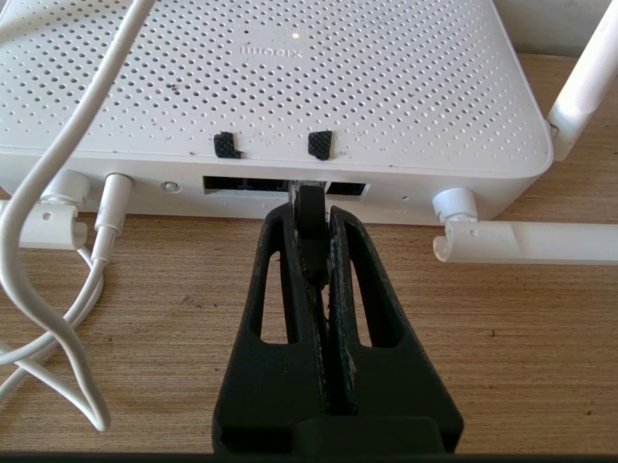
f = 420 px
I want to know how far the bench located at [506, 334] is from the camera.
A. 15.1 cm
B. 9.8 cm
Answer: A
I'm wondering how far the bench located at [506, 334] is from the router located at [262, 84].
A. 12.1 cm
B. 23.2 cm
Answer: A
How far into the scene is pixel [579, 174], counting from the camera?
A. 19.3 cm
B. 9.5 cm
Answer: A
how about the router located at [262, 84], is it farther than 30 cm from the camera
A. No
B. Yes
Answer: A
